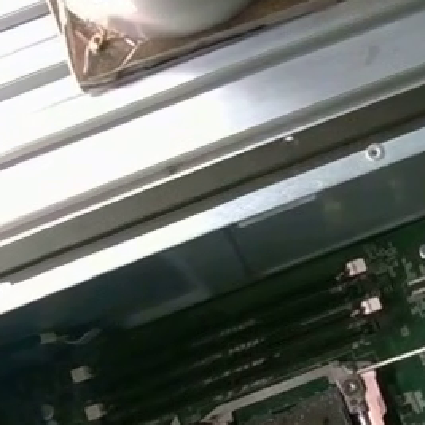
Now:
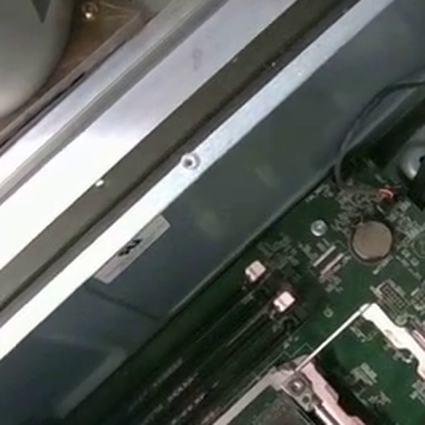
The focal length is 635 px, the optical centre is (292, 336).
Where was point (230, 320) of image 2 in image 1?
[313, 303]
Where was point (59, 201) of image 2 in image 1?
[198, 133]
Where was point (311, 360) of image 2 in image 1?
[374, 369]
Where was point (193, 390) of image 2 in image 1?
[254, 352]
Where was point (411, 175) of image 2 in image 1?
out of view
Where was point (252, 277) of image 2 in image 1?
[351, 272]
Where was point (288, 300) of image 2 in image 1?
[376, 305]
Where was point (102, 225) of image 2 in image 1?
[276, 177]
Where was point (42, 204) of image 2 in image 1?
[181, 129]
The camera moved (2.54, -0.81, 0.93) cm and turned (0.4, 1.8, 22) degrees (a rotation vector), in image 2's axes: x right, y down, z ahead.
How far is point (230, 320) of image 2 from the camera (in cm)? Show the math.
Match in image 1: (313, 303)
Lens distortion: small
With the camera's turn undone = (313, 303) rotated by (-0.4, -1.8, -22) degrees = (280, 306)
Parallax in x = 280 - 230 = 50 px
Pixels from centre = 280 - 292 = -12 px
Depth = (focal length * move right - pixels from centre * move ahead) / parallax = (635 * 2.54 - (-12) * 0.93) / 50 = (1612.9 - (-11.16)) / 50 = 1624.06 / 50 = 32.5 cm
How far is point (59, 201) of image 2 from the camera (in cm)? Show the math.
Match in image 1: (198, 133)
Lens distortion: small
With the camera's turn undone = (198, 133) rotated by (-0.4, -1.8, -22) degrees = (109, 190)
Parallax in x = 109 - 59 = 50 px
Pixels from centre = 109 - 292 = -183 px
Depth = (focal length * move right - pixels from centre * move ahead) / parallax = (635 * 2.54 - (-183) * 0.93) / 50 = (1612.9 - (-170.19)) / 50 = 1783.09 / 50 = 35.7 cm
